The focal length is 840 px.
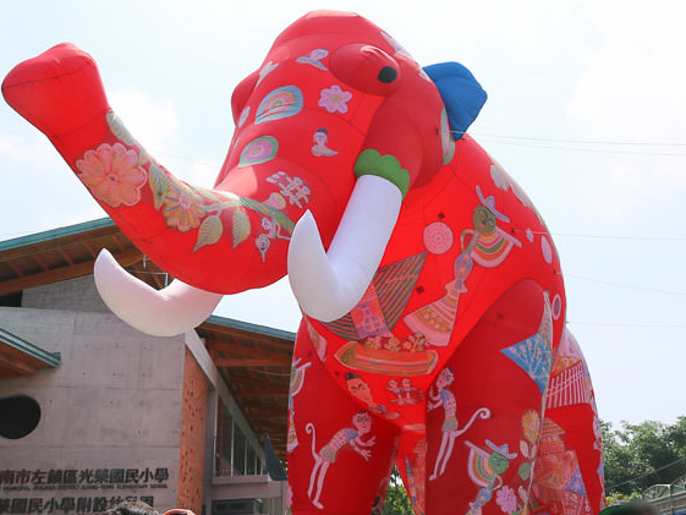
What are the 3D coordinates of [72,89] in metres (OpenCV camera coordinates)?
(-0.94, -0.59, 3.03)

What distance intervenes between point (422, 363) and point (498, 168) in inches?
52.5

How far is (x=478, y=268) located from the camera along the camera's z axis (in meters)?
4.54

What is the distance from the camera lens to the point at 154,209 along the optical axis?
123 inches

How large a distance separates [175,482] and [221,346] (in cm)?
436

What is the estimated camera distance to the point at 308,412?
4.71 meters

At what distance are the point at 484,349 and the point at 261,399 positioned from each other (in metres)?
20.1

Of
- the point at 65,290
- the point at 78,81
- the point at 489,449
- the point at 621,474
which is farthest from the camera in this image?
the point at 621,474

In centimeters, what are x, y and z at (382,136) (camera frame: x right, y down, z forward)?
(20, -60, 414)

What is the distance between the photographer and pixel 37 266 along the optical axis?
1714 centimetres

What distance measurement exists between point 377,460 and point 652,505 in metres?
2.13

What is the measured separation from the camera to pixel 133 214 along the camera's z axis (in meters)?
3.12

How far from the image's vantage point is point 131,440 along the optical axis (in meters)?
15.2

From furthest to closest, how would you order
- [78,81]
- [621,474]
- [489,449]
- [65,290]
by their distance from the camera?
[621,474] → [65,290] → [489,449] → [78,81]

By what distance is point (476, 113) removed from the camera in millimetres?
4749

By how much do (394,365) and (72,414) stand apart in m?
12.2

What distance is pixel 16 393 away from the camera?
15.3m

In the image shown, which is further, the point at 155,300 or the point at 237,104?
the point at 237,104

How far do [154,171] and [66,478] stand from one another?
1303 cm

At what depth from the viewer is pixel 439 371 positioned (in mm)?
4497

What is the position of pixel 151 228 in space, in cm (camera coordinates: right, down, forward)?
(-70, -11, 314)

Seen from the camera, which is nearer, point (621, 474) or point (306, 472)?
point (306, 472)

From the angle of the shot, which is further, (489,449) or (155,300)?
(489,449)
